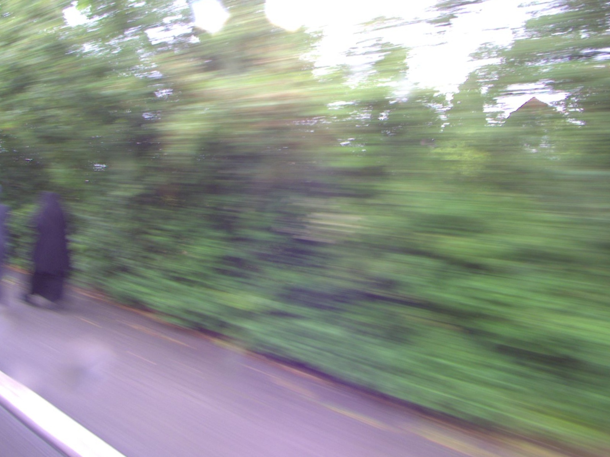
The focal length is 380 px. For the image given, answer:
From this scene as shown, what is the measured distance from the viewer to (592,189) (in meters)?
3.05

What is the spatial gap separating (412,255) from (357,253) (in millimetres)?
541

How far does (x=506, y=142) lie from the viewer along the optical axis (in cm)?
278

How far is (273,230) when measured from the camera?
438 centimetres

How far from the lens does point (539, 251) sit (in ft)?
10.0

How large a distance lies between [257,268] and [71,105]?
304 centimetres

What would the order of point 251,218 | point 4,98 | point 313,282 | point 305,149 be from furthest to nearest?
point 4,98 → point 251,218 → point 313,282 → point 305,149

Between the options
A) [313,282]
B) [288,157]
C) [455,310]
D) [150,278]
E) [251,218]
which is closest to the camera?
[455,310]

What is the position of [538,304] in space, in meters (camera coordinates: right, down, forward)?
(1.93, 0.61, 3.08)

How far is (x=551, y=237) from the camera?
3.02 meters

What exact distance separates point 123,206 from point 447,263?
4.62 m

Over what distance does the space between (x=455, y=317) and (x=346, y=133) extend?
6.72ft

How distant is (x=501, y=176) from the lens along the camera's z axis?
419cm

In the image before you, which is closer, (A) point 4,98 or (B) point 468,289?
(B) point 468,289

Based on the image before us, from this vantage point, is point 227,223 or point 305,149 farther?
point 227,223

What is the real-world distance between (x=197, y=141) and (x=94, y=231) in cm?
337

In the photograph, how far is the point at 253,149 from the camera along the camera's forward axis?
12.3 ft

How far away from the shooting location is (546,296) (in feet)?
10.2

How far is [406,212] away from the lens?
10.8ft

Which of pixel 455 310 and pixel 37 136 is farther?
pixel 37 136

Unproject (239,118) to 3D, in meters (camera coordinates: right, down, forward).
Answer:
(-0.57, -0.93, 3.33)

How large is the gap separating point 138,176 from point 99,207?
1340 millimetres

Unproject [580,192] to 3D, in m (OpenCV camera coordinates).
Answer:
(2.36, -0.29, 3.22)
